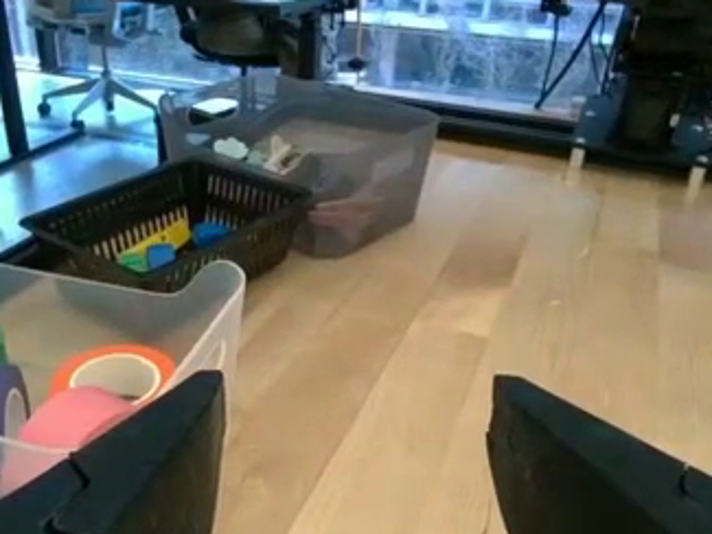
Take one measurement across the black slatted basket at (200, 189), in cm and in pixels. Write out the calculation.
Actual size ≈ 17.4 cm
Edges: (42, 250), (310, 202)
Size in the image = √((310 − 42)² + (250 − 202)²) = 272 px
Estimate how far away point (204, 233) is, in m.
0.488
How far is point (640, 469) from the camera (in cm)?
7.4
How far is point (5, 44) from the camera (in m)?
2.753
